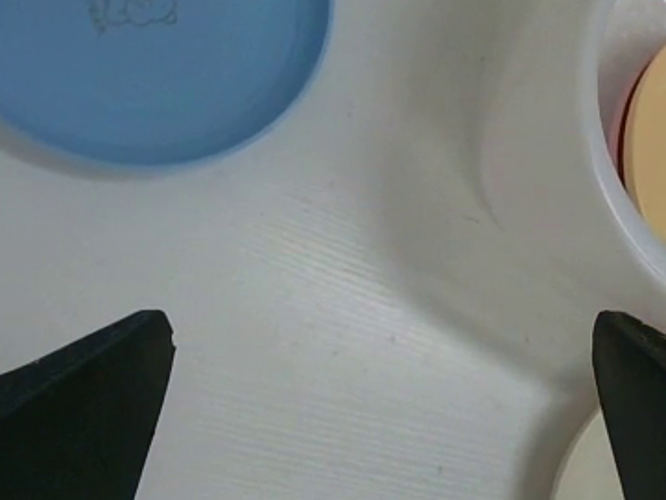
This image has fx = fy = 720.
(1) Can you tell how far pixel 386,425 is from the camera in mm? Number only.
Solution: 400
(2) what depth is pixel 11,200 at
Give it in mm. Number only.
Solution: 363
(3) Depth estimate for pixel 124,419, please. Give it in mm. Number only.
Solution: 128
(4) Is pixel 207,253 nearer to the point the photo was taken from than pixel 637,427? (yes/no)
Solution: no
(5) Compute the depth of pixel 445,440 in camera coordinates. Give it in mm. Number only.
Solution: 408
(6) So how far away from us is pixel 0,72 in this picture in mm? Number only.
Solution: 360
